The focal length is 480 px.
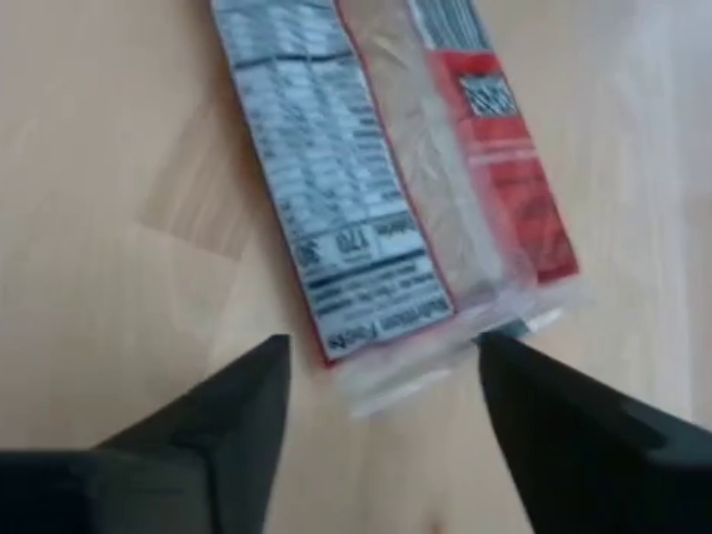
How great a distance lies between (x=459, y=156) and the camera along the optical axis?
0.500ft

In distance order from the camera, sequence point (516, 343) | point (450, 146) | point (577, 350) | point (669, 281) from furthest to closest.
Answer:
point (669, 281), point (577, 350), point (450, 146), point (516, 343)

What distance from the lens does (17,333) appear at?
96 millimetres

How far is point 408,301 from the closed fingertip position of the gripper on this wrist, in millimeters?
29

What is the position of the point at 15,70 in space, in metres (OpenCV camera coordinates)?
(-0.082, -0.047, 0.111)

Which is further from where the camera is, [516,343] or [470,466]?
[470,466]

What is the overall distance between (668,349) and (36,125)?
0.751 ft

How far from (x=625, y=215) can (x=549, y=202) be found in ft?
0.206

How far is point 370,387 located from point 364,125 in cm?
7.6

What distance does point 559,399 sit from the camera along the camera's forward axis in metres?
0.075

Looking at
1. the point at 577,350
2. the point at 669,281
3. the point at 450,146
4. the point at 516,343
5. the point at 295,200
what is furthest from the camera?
the point at 669,281

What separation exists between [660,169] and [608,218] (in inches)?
2.23

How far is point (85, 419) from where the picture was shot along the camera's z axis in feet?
0.322

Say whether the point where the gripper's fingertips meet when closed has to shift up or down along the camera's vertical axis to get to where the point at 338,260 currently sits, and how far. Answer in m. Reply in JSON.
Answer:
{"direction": "up", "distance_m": 0.021}

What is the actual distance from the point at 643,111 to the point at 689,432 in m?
0.224

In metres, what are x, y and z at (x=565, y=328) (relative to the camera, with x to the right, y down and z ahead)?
(0.074, 0.022, 0.172)

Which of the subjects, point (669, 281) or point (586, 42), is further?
point (586, 42)

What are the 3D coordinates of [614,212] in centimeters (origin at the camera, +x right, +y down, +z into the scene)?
(10.9, -2.3, 20.5)

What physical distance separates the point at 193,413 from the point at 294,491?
0.059 m

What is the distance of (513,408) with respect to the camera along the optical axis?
9.0 centimetres

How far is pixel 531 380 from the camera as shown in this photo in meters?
0.083

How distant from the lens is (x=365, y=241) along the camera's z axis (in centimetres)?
13.4

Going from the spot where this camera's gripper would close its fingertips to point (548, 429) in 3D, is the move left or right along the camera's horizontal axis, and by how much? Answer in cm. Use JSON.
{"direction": "right", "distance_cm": 2.5}

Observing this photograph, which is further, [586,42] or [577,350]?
[586,42]

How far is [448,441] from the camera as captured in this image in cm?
13.8

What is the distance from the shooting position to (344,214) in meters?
0.133

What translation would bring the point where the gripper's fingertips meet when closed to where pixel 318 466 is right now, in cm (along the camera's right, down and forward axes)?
(-1.6, 3.1, 0.9)
